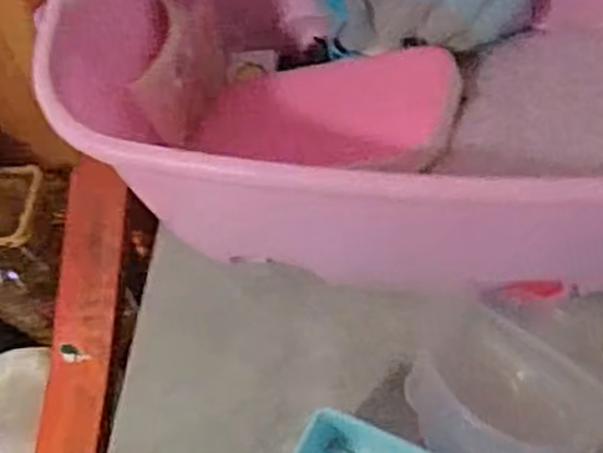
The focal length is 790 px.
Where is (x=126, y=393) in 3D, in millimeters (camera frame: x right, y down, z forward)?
(-158, 153, 769)

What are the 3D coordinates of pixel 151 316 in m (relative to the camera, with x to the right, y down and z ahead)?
(-0.139, 0.084, 0.785)

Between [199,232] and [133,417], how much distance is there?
178mm

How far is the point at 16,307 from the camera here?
92.1 centimetres

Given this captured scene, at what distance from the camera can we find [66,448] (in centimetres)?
80.1

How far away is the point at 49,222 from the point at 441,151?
0.464m

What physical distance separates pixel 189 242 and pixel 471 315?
276 mm

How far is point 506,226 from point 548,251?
4.6cm

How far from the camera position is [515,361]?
0.702 meters

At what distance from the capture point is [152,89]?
721 mm

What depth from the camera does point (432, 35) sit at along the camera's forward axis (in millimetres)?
709

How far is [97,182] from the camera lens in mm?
825

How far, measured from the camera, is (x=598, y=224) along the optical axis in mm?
698

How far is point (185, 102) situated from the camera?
0.754m

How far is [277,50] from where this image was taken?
2.826 feet

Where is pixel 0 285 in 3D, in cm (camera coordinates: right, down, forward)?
(-31.8, 6.0, 89.9)

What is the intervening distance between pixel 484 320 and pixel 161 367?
1.006ft
